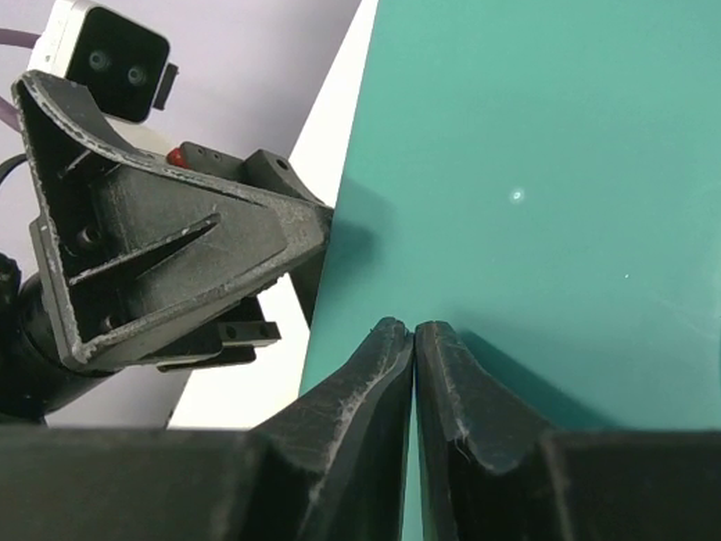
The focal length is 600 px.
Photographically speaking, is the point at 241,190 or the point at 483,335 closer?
the point at 483,335

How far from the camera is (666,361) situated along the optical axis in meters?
0.12

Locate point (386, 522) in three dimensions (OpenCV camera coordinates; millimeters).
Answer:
(5, 41, 98)

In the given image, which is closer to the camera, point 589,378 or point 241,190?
point 589,378

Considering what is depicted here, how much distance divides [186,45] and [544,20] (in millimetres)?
408

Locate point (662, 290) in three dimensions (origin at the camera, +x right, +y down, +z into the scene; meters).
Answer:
(0.068, 0.005, 0.127)

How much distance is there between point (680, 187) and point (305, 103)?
47.9 centimetres

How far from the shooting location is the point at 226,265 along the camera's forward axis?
0.17 m

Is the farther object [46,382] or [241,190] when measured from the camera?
[46,382]

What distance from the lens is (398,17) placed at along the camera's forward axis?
0.623ft

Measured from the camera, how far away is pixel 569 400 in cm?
13.5

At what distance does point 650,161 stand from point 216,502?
0.429ft

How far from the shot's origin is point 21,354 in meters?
0.26

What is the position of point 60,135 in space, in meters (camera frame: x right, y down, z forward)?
(-0.095, -0.044, 0.202)

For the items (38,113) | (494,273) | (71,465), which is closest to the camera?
(71,465)

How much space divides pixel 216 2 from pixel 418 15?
0.36 metres

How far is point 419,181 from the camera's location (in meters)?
0.17

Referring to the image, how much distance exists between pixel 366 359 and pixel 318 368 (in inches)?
2.88

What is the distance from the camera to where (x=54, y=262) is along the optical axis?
18.7cm

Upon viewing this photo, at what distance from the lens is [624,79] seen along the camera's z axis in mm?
139

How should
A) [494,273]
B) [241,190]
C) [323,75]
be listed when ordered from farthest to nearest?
1. [323,75]
2. [241,190]
3. [494,273]

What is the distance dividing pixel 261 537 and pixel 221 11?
0.52 meters

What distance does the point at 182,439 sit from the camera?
0.04 meters
